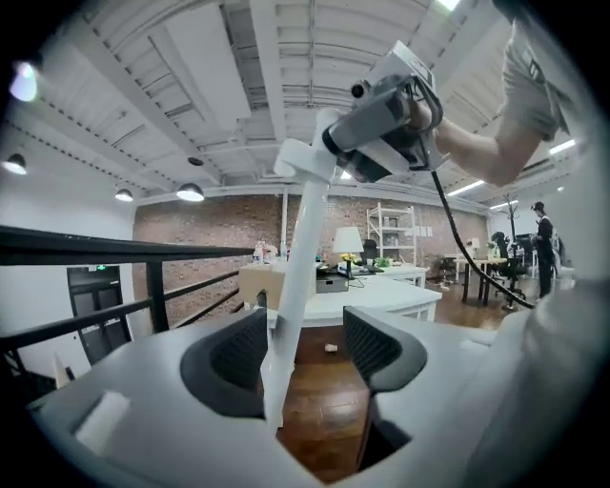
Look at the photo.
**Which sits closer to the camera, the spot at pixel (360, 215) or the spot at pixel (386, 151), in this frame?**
the spot at pixel (386, 151)

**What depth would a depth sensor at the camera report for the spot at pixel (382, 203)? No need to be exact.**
3.7 meters

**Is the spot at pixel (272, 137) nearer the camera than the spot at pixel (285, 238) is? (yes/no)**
yes

